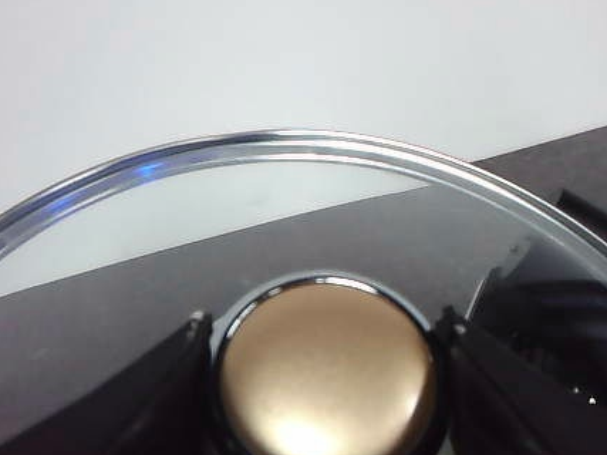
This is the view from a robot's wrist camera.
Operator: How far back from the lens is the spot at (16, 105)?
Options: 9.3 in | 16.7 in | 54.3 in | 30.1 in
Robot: 30.1 in
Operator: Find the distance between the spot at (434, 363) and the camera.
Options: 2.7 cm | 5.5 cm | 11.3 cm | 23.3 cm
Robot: 11.3 cm
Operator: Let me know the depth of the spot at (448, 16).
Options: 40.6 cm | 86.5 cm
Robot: 86.5 cm
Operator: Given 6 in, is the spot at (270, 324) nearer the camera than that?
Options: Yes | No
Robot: Yes
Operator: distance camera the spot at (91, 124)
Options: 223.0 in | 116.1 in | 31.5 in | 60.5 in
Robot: 31.5 in
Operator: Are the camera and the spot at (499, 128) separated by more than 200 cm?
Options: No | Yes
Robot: No
